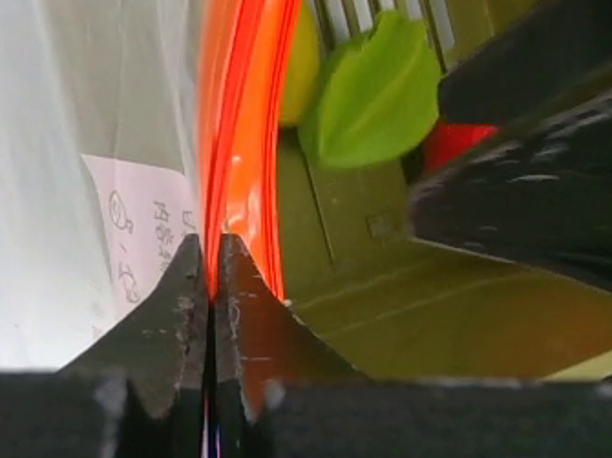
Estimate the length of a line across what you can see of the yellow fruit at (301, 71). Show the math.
Real size ~ 6.3 cm
Edge pixels: (291, 124), (314, 13)
Size in pixels = sqrt((314 - 291)**2 + (124 - 13)**2) = 113 px
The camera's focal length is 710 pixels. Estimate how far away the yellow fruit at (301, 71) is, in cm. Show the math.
Distance = focal length * real size / size in pixels = 710 * 6.3 / 113 = 39.6 cm
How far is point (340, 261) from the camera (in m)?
0.376
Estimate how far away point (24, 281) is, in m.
0.361
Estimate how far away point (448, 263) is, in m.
0.375
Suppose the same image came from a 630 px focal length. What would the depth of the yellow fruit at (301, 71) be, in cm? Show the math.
Distance = focal length * real size / size in pixels = 630 * 6.3 / 113 = 35.1 cm
